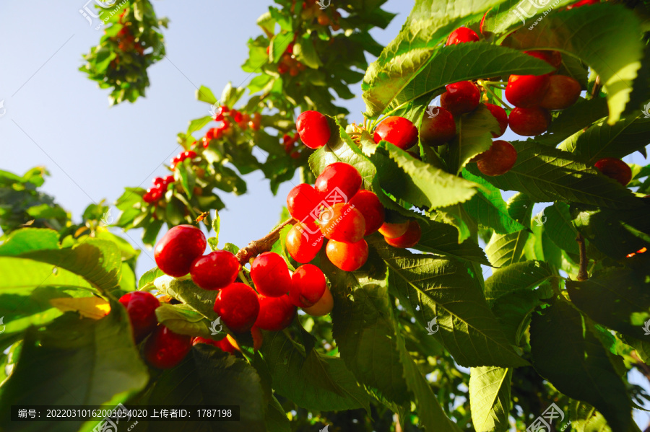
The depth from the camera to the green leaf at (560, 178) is 22 centimetres.
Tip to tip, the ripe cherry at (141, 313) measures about 2 centimetres.
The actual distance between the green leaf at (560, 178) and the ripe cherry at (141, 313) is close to 19 centimetres.
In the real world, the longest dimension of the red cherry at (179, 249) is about 2 centimetres.
